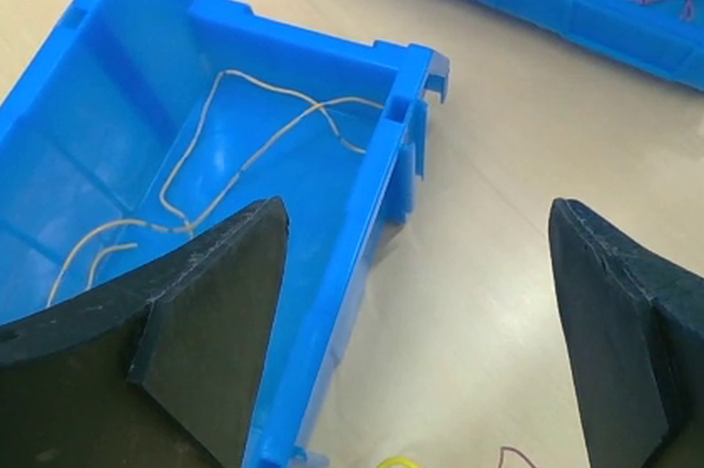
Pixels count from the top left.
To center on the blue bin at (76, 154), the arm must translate left.
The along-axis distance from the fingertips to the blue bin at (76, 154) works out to 9.3 cm.
